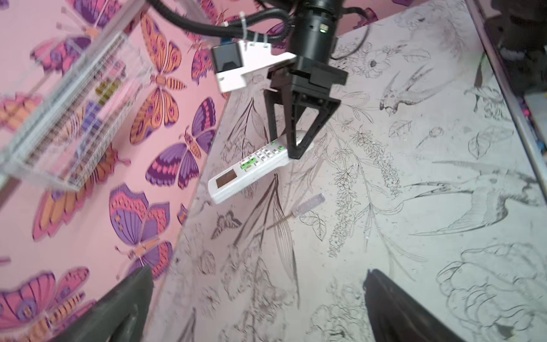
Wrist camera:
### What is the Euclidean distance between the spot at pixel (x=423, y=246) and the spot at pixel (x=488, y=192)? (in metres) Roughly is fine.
0.12

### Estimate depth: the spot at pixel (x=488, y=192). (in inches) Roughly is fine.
14

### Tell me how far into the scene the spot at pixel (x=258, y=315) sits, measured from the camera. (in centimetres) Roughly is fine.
43

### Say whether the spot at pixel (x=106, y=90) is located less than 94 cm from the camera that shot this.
yes

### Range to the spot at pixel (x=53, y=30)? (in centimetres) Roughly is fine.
42

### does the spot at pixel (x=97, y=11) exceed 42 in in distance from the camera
no

